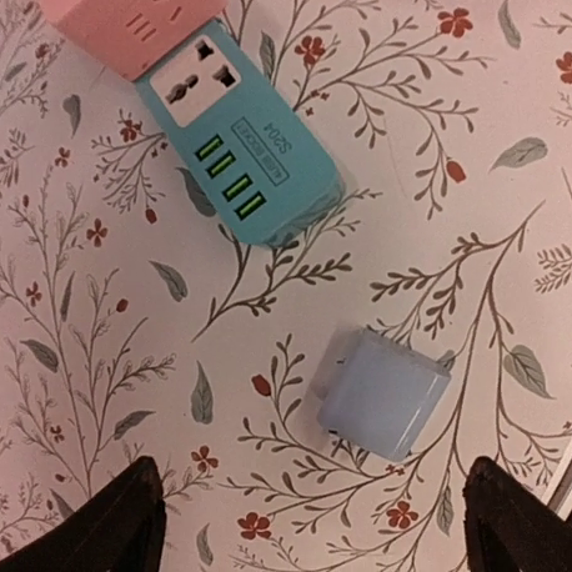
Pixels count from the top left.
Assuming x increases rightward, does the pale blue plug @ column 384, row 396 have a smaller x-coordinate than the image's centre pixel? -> No
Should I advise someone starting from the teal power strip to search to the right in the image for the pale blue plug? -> Yes
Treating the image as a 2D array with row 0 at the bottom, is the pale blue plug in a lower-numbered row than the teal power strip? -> Yes
